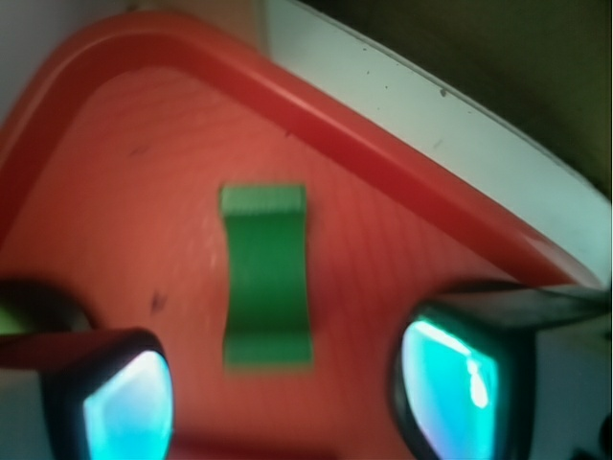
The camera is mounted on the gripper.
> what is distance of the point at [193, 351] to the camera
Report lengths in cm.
It's about 13.6 cm away.
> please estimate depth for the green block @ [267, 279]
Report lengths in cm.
12.7 cm or so.
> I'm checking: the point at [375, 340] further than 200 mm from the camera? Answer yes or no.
no
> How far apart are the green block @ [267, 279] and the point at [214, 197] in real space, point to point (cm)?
4.4 cm
